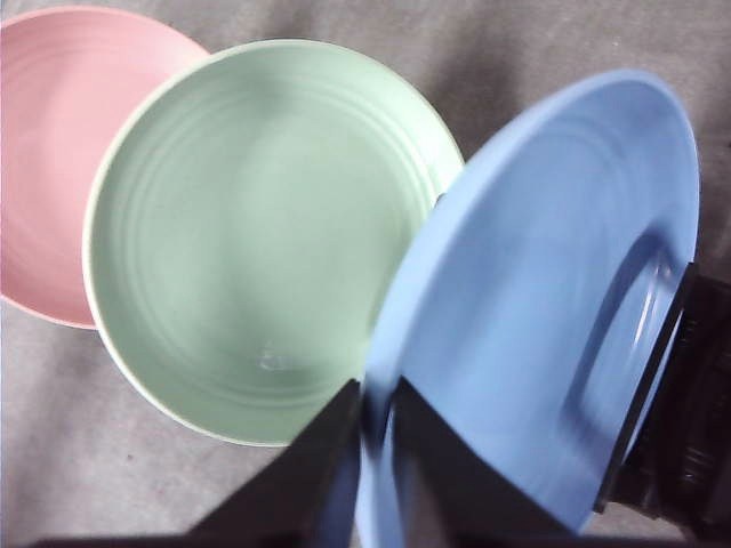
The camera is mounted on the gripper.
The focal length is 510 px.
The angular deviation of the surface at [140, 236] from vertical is 6 deg.
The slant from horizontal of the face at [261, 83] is 87 deg.
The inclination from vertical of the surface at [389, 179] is 52 deg.
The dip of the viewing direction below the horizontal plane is 62 deg.
